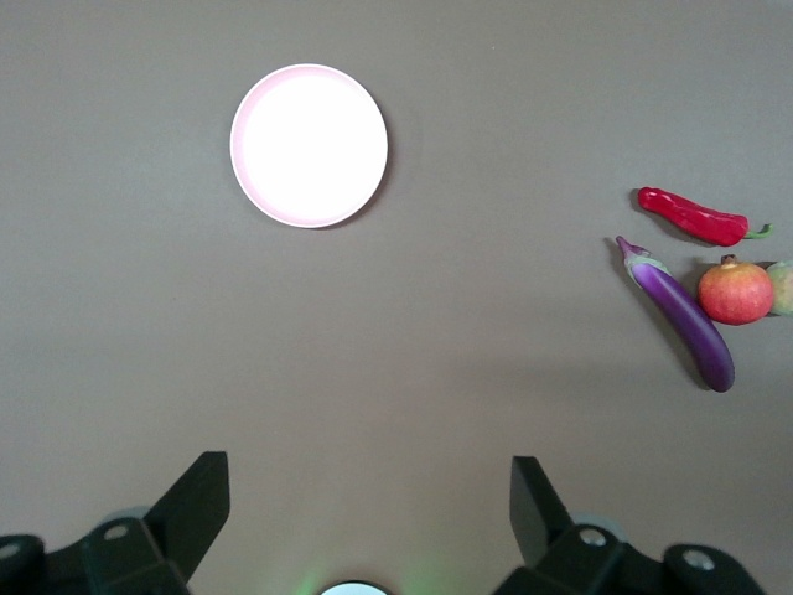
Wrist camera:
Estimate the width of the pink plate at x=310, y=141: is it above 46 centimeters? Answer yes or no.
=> No.
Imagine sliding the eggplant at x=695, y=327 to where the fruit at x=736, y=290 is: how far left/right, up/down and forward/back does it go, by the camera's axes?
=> Right 2.7 centimeters, up 4.6 centimeters and back 3.5 centimeters.
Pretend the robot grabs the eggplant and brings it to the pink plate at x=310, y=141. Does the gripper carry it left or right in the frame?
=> Left.
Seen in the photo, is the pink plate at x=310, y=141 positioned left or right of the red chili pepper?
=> Left.
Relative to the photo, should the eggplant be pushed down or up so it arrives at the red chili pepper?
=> Up.
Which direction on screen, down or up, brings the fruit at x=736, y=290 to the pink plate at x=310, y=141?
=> Up.
